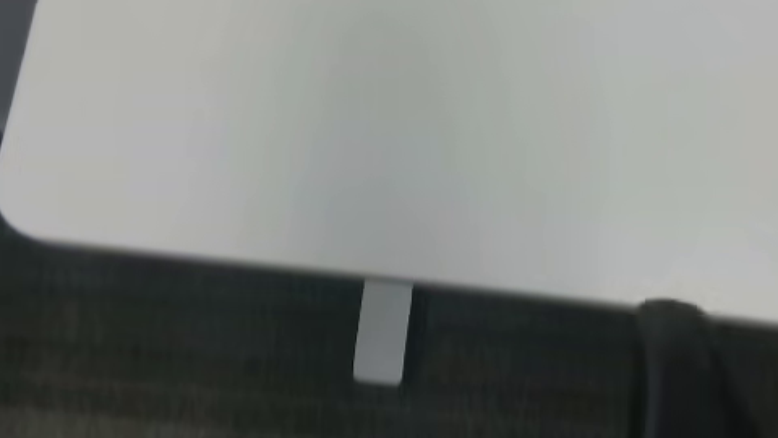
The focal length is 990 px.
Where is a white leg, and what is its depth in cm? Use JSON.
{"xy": [384, 299], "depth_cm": 119.5}
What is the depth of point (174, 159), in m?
0.485
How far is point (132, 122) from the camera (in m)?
0.491
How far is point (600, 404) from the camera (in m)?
1.176
